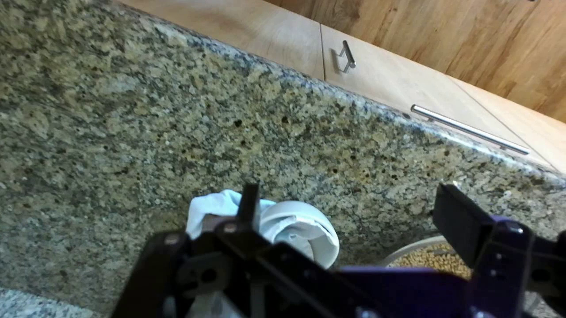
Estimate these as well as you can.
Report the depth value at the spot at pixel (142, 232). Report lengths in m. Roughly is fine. around 0.54 meters
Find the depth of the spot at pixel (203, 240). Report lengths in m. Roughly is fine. around 0.11 meters
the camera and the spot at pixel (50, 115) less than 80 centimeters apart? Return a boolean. true
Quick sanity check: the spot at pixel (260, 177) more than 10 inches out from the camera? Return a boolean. true
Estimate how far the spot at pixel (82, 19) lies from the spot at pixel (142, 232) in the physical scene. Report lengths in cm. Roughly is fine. around 33 centimeters
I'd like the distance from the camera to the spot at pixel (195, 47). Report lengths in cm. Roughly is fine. around 38 centimeters
